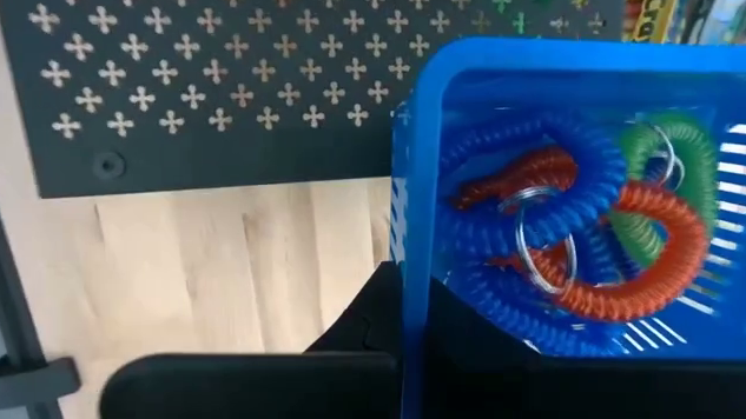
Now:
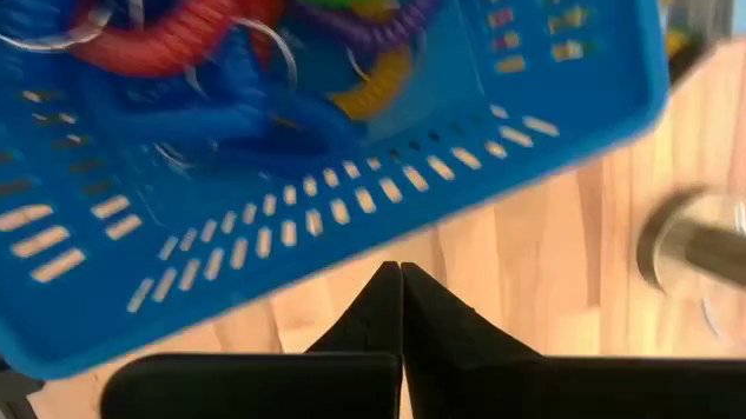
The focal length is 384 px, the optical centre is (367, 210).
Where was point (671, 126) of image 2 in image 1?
hidden
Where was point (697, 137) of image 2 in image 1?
hidden
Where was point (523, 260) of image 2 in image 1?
hidden
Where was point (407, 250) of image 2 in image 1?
hidden
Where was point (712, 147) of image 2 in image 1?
hidden
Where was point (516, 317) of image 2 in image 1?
hidden
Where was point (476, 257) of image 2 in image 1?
hidden
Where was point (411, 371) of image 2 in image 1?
on the gripper
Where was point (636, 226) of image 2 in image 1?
hidden
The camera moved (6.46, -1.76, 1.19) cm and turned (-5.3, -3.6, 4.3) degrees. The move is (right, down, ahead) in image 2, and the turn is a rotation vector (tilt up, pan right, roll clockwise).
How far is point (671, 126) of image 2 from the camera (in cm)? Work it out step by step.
In image 1: hidden, so can't triangulate
Depth by eye ~ 29.6 cm
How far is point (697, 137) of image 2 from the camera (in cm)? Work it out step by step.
In image 1: hidden, so can't triangulate
Depth by eye ~ 30.1 cm
